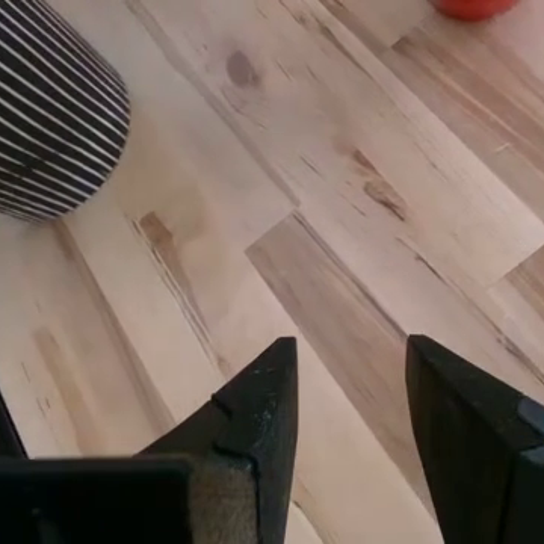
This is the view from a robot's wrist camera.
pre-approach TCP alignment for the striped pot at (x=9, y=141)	left by 169 mm / up by 31 mm
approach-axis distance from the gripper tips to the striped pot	168 mm
